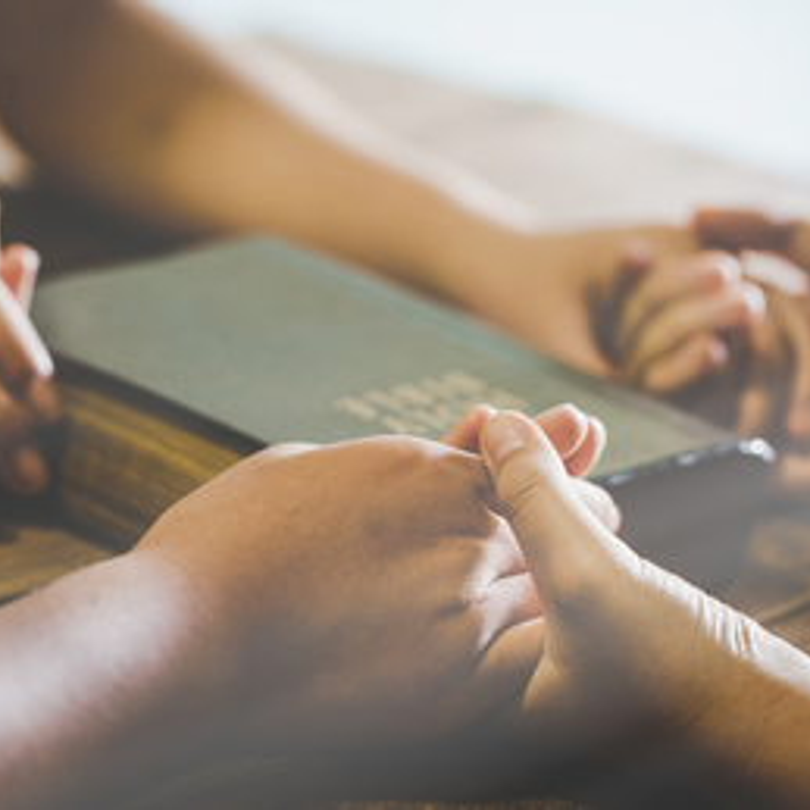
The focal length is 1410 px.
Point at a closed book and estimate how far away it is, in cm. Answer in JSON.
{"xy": [342, 383], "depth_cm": 38.0}
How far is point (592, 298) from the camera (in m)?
0.532
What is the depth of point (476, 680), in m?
0.296
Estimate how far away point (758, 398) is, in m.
0.457
